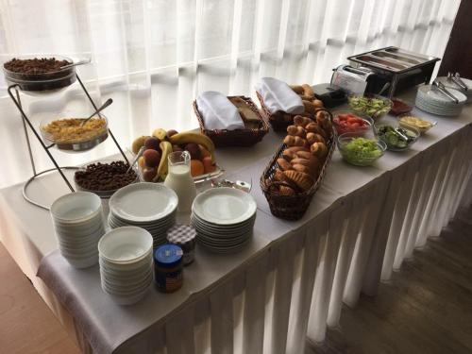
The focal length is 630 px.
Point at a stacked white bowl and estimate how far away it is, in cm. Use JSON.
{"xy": [126, 263], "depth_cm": 156.5}
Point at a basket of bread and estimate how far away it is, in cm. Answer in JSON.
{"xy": [298, 165], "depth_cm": 197.9}
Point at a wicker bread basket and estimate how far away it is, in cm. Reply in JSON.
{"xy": [299, 198], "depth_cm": 187.7}
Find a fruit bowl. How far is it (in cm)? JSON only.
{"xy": [175, 144], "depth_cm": 208.8}
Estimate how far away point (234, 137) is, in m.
2.239
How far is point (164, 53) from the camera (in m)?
2.446
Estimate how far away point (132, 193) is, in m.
1.810
